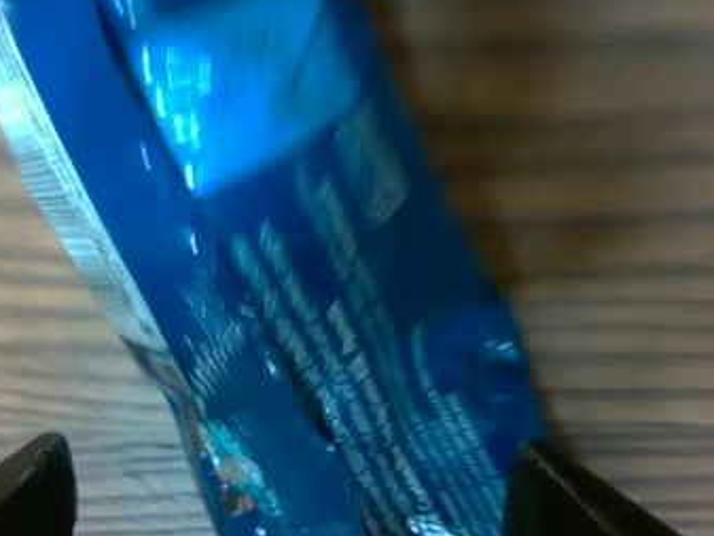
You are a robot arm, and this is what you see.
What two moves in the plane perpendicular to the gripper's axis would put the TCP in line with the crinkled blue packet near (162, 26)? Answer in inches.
left: 0.6 in and up: 2.3 in
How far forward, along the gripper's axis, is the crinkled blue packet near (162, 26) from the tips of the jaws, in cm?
1.1 cm
